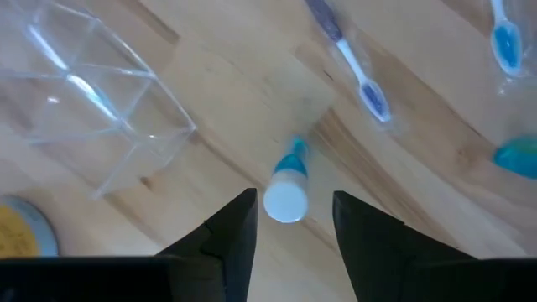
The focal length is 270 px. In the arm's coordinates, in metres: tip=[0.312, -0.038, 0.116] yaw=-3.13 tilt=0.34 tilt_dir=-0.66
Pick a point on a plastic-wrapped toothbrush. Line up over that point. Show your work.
Plastic-wrapped toothbrush: pixel (370, 91)
Where the gripper would land: (303, 188)
Offset right in the image: about 0.034 m
Offset up in the image: about 0.050 m
Image right, in the arm's axes = (cos(yaw), sin(yaw)) = (cos(-3.13), sin(-3.13)) = (-1.000, -0.012)
Image up, in the arm's axes = (-sin(yaw), cos(yaw)) = (0.012, -1.000)
Move = offset right * image right + offset up * image up = 0.034 * (-1.000, -0.012) + 0.050 * (0.012, -1.000) = (-0.033, -0.050) m
Goal = tip + move = (0.312, -0.038) + (-0.033, -0.050) = (0.279, -0.088) m
Distance to move = sqrt((-0.033)^2 + (-0.050)^2) = 0.060 m
Lined up before moving (within 0.02 m)? 0.060 >= 0.02, so no
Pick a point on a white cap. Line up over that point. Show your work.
White cap: pixel (286, 196)
Where the gripper would land: (303, 188)
Offset right in the image: about -0.008 m
Offset up in the image: about -0.004 m
Image right, in the arm's axes = (cos(yaw), sin(yaw)) = (cos(-3.13), sin(-3.13)) = (-1.000, -0.012)
Image up, in the arm's axes = (-sin(yaw), cos(yaw)) = (0.012, -1.000)
Move = offset right * image right + offset up * image up = -0.008 * (-1.000, -0.012) + (-0.004) * (0.012, -1.000) = (0.008, 0.004) m
Goal = tip + move = (0.312, -0.038) + (0.008, 0.004) = (0.320, -0.034) m
Distance to move = sqrt(0.008^2 + 0.004^2) = 0.009 m
Lined up before moving (within 0.02 m)? 0.009 < 0.02, so yes
